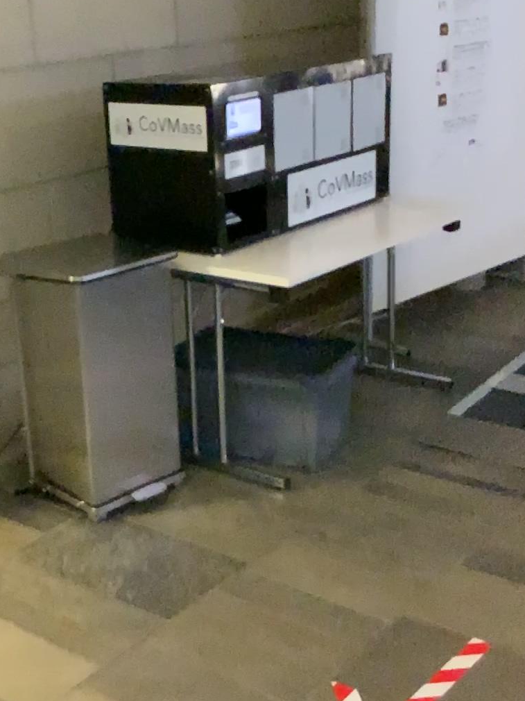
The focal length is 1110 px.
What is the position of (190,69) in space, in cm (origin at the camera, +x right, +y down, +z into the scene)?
(-29, -113, 447)

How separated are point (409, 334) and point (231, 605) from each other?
89.0 inches

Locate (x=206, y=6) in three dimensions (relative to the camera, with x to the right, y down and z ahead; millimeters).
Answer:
(-229, -1395, 4527)

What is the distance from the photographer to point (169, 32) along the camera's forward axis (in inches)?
172

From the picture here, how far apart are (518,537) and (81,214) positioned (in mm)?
1912

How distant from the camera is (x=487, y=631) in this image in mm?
2725

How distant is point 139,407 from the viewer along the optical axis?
11.3 feet

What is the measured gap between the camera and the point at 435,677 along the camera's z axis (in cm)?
255

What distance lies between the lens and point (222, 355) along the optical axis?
3685 mm

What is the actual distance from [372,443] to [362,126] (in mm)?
1118

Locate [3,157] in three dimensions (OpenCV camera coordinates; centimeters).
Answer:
(-88, -66, 375)

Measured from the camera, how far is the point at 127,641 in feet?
8.88

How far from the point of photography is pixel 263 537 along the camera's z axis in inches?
126

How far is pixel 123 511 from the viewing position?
11.0 ft

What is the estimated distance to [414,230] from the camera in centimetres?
383
